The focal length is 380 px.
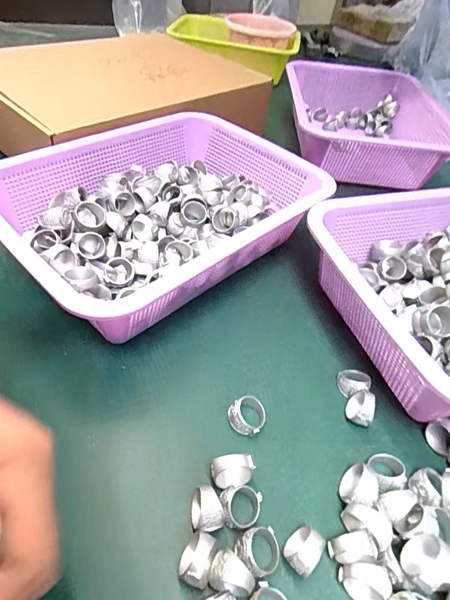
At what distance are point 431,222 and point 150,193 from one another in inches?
11.73

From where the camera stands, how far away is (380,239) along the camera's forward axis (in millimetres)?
400

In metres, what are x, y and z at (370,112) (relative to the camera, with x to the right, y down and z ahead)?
(0.256, -0.332, 0.684)

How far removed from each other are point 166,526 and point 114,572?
0.037m

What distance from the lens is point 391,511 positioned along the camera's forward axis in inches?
9.39

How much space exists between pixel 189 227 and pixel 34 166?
0.524 ft

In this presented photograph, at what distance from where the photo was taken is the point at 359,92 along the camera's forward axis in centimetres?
69.0

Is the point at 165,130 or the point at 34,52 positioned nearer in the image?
the point at 165,130

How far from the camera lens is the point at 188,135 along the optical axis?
0.480 meters

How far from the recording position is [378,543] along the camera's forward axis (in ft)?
0.741

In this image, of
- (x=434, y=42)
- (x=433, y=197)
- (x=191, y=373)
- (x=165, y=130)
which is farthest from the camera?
(x=434, y=42)

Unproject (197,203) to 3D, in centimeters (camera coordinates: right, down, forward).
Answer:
(-2.9, -10.0, 38.7)

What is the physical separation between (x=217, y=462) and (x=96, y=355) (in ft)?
0.445

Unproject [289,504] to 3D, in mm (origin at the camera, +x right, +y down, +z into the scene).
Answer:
(42, 134, 248)

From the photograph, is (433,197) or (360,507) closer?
(360,507)

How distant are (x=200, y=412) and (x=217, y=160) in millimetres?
324

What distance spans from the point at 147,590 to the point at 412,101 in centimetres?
75.1

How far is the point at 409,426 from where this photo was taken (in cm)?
30.2

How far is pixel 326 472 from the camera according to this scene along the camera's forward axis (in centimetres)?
26.8

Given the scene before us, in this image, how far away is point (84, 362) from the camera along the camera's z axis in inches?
12.02

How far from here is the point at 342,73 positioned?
686 mm

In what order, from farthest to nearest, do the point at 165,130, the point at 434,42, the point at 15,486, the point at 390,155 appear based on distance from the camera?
the point at 434,42 → the point at 390,155 → the point at 165,130 → the point at 15,486

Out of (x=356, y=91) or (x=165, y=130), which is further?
(x=356, y=91)
